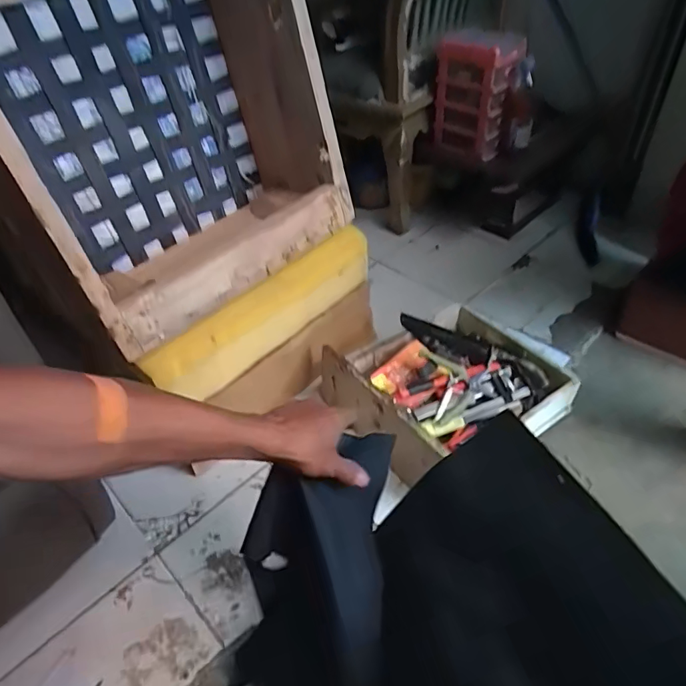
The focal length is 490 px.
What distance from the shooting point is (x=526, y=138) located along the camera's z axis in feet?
4.191

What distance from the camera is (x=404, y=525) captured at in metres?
0.581

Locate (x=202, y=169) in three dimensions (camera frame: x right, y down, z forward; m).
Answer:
(-0.264, -0.326, 0.923)

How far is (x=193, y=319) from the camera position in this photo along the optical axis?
79.6 cm

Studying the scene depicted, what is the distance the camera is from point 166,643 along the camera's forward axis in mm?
730

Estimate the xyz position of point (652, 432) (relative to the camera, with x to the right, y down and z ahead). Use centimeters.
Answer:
(59.8, 17.2, 94.9)

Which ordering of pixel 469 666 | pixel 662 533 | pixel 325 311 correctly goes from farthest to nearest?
pixel 325 311 > pixel 662 533 > pixel 469 666

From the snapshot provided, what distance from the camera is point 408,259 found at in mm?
1482

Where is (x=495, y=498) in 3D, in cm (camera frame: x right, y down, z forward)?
(18.0, 18.4, 58.0)

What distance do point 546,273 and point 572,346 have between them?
0.867 feet

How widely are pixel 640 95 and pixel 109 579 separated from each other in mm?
1669

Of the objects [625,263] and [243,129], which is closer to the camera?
[243,129]

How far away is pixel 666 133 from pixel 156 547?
150.3 centimetres

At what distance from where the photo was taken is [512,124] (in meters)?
1.257

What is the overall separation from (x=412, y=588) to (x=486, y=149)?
1132 mm

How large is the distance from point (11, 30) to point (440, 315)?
887mm

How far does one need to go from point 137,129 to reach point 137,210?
13.7cm

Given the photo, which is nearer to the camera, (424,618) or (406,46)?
(424,618)

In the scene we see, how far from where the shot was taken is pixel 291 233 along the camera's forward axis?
864 millimetres

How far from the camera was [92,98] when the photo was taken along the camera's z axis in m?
0.729

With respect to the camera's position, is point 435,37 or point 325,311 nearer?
point 325,311

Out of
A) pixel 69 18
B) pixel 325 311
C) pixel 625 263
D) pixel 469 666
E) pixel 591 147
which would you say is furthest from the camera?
pixel 591 147

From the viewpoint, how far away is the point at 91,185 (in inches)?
31.51
